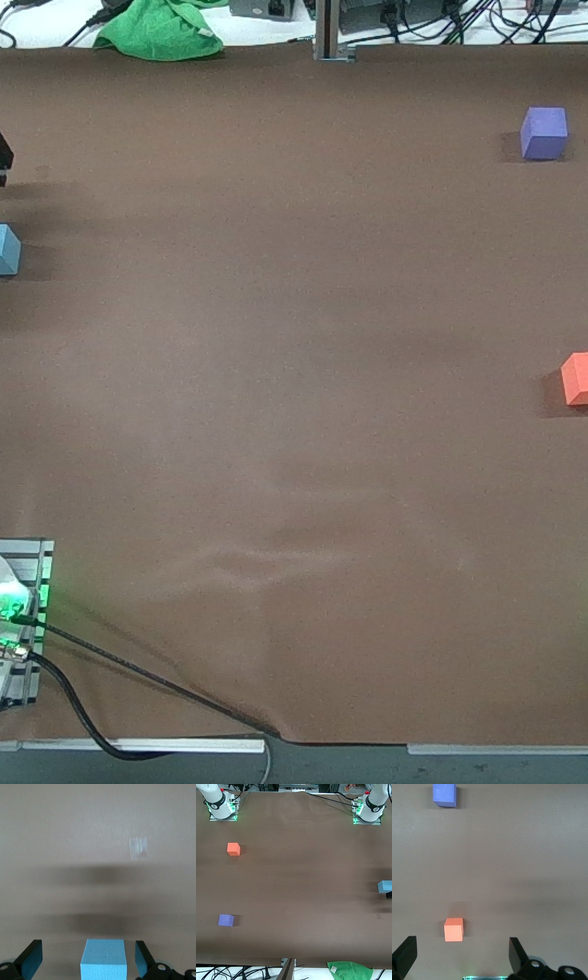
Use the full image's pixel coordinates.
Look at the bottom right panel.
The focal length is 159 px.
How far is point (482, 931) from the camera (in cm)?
61.7
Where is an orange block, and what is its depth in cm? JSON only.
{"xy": [453, 929], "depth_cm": 54.9}
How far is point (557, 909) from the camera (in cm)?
59.8
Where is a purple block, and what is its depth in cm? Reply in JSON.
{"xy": [444, 794], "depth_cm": 44.4}
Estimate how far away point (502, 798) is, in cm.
50.5
